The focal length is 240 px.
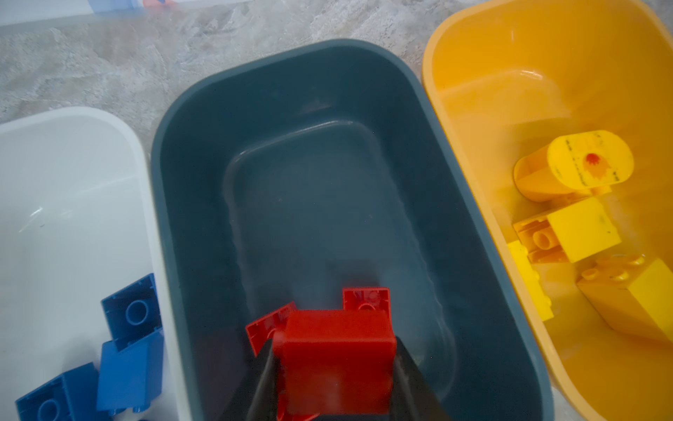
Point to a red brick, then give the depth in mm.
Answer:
(337,328), 84 mm

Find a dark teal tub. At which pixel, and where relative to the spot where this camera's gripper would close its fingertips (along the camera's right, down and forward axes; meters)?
[189,218], offset (-0.086, -0.049, 0.051)

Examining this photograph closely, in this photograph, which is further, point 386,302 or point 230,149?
point 230,149

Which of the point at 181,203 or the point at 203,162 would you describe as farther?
the point at 203,162

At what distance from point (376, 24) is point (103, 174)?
27.1 centimetres

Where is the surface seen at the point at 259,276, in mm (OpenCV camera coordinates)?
(-55, 43, 181)

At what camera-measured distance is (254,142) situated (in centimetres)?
19.7

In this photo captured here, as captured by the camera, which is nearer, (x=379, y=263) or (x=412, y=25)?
(x=379, y=263)

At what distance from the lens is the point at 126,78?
0.222m

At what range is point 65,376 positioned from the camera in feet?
0.497

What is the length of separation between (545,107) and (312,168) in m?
0.213

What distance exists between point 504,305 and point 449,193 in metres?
0.060

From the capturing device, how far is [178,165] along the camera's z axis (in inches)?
5.73

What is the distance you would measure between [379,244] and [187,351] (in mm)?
135

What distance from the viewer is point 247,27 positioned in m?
0.233

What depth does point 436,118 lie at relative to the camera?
138 mm

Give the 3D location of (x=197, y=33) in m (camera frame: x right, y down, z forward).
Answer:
(-0.131, -0.167, 0.232)

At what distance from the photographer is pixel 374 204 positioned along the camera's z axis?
0.628 feet

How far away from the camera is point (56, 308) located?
0.588 ft
